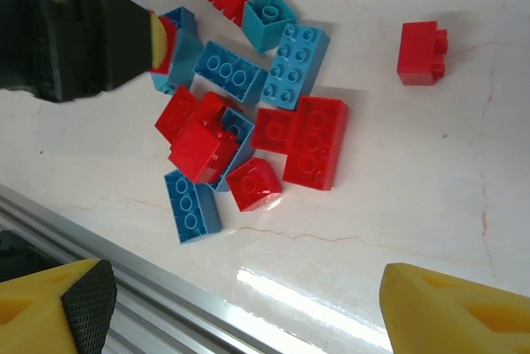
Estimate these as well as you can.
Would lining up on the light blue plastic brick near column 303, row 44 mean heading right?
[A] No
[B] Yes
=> B
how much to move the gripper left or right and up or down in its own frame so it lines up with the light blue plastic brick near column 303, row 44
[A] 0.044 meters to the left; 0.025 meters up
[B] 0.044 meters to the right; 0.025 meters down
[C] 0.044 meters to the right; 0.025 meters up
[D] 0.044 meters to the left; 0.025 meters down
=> C
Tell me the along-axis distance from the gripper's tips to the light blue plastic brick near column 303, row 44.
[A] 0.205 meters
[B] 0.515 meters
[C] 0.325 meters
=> A
